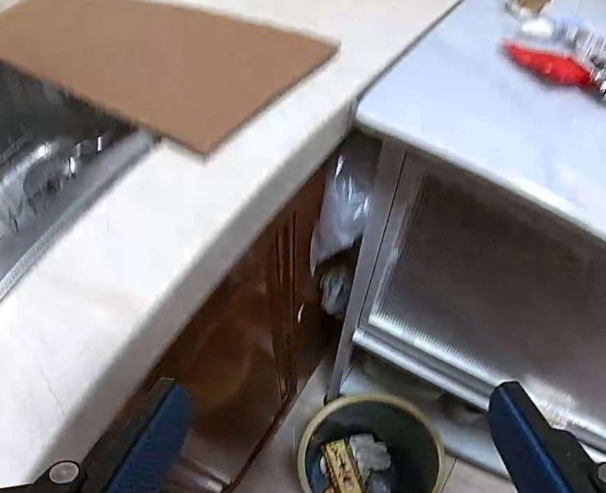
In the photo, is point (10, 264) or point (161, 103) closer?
point (10, 264)

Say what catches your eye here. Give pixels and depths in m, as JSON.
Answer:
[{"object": "round trash bin", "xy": [372, 464], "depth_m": 0.852}, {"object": "red wrapper", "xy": [545, 65], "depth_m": 0.376}, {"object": "brown cardboard sheet", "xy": [157, 66], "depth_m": 0.361}]

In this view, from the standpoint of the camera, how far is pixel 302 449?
0.682m

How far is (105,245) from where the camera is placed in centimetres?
26.0

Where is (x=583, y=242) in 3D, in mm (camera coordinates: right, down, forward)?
(214, -6, 283)

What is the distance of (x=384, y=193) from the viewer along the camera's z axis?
0.381 metres

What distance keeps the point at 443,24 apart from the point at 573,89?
0.170 metres

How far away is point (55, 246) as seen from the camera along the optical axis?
0.259m

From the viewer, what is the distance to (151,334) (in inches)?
9.68

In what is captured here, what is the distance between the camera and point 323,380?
39.85 inches

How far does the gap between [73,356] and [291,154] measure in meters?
0.196

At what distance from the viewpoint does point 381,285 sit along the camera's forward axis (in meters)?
0.506

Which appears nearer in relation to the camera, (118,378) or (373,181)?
(118,378)

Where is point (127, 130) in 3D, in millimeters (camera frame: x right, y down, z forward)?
(-138, -92, 314)

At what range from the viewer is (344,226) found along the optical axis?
423mm

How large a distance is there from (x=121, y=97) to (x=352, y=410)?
2.258ft

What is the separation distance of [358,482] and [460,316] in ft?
1.839
